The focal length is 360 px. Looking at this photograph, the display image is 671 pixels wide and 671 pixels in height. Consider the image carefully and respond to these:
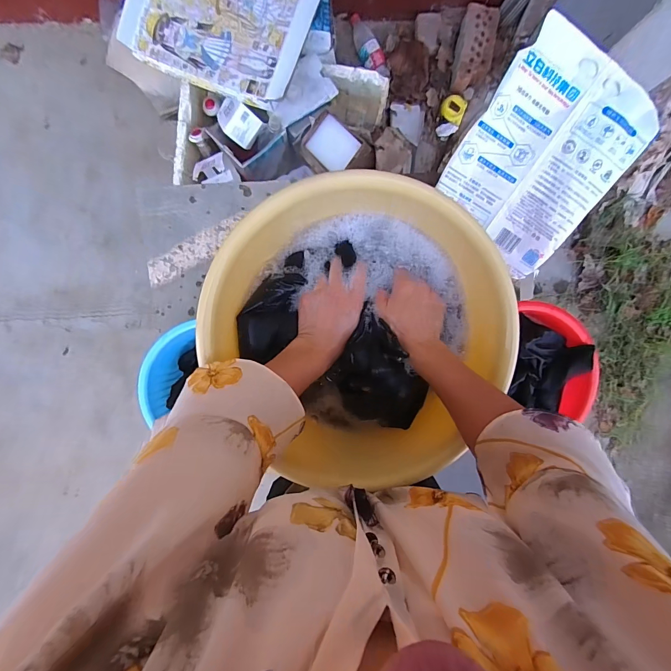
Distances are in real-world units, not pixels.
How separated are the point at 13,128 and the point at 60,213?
1.014 feet

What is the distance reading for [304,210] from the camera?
45.2 cm

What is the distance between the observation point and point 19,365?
1.312 meters

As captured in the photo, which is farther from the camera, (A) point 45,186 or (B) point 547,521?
(A) point 45,186

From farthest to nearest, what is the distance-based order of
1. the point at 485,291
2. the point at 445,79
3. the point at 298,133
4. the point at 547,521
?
the point at 445,79 > the point at 298,133 > the point at 485,291 > the point at 547,521

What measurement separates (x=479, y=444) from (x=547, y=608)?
0.191m

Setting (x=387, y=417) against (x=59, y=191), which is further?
(x=59, y=191)

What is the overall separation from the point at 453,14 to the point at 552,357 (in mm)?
1247

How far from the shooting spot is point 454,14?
1260mm

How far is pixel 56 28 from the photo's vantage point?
1331 millimetres

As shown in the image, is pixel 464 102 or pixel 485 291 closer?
pixel 485 291

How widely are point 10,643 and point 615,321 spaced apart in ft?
5.872

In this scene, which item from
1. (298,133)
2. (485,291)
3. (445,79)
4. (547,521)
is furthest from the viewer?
(445,79)

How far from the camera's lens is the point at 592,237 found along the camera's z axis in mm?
1345

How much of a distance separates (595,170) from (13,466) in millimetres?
2061

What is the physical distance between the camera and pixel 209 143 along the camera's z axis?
3.559 feet

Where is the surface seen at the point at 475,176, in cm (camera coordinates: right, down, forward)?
(33.1, -36.7, 84.4)

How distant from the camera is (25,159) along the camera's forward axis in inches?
52.43

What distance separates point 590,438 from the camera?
33.5 centimetres

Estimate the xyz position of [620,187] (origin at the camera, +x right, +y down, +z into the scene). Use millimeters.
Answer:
(1049, -534, 1289)

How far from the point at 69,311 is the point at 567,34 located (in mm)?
1577

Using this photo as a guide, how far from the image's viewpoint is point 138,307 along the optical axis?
1344 mm

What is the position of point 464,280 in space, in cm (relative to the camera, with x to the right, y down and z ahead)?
(17.4, -7.1, 47.3)
